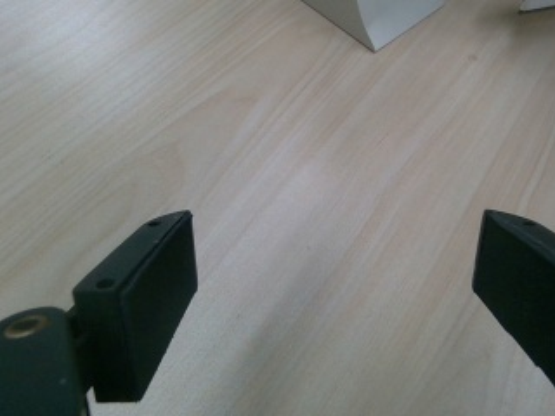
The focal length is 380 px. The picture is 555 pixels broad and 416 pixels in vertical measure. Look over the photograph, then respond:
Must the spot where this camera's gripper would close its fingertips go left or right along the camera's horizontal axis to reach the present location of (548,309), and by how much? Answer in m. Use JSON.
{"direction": "right", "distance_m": 0.038}

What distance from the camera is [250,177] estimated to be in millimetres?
198

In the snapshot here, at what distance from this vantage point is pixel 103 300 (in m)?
0.066

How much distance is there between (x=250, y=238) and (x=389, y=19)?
0.182m

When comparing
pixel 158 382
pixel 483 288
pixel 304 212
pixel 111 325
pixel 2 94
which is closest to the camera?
pixel 111 325

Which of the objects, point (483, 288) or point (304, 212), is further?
point (304, 212)

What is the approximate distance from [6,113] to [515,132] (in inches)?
11.38

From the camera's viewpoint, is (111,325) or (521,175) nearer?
(111,325)

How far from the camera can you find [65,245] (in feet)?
0.594

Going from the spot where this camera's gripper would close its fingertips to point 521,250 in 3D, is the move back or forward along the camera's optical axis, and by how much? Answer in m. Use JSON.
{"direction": "back", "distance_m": 0.033}

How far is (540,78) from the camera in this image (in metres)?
0.232

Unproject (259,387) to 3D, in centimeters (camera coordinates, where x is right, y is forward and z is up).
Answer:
(-0.7, 15.5, -7.4)

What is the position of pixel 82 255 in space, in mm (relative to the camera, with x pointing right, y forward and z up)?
(-90, 179, -22)

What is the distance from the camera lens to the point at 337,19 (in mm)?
247

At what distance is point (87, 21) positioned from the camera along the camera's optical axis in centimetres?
24.7

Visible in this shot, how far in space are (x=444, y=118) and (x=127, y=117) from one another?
182 mm

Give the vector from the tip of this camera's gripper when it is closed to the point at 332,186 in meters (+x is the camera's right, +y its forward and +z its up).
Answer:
(0.013, 0.083, 0.019)

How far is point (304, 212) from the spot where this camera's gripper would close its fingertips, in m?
0.077

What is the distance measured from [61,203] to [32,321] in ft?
0.465

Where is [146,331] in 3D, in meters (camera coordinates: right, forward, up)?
(-0.025, 0.074, -0.024)

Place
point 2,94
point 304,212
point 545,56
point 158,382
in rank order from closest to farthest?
point 158,382 → point 304,212 → point 2,94 → point 545,56

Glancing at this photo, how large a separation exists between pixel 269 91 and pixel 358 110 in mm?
53

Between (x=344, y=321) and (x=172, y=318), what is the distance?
0.327 ft

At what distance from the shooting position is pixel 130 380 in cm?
6.9

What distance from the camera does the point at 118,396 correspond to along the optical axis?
7.0cm

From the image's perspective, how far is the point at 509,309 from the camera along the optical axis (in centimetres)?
8.5

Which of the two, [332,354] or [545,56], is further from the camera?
[545,56]
